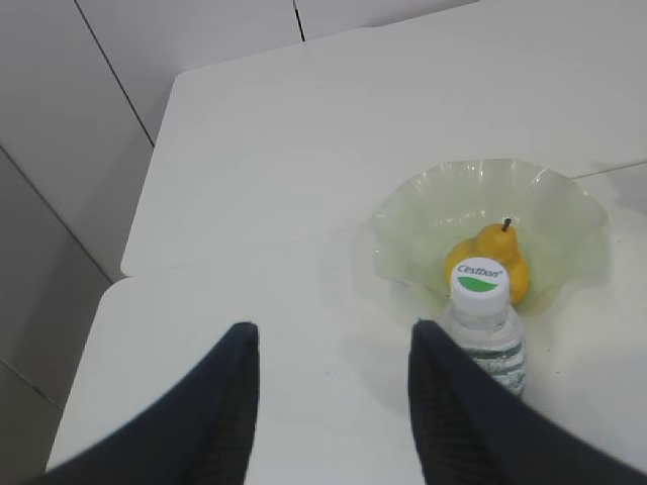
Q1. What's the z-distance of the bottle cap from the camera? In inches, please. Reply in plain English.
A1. That's 11.1in.

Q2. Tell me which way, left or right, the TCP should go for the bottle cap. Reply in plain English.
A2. I'm going with right.

